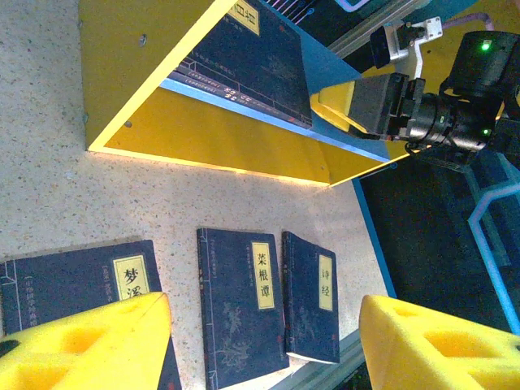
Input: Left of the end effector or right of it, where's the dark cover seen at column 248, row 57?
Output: left
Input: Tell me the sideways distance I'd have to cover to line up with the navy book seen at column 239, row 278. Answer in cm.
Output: left: 3.3 cm
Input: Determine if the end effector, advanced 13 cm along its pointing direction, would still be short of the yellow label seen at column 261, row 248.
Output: yes
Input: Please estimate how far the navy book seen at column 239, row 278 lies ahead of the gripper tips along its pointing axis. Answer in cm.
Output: 25.3 cm
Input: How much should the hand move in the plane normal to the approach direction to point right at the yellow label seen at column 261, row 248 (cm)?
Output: left: 0.5 cm and down: 20.7 cm
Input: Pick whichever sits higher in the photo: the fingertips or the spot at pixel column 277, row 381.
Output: the fingertips
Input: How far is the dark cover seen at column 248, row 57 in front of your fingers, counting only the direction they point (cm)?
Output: 26.2 cm
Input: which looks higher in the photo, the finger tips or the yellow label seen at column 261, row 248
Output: the yellow label seen at column 261, row 248
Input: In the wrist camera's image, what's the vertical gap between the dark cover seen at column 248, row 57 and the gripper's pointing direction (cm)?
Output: up: 5.3 cm
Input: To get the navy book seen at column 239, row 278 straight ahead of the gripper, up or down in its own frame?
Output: down
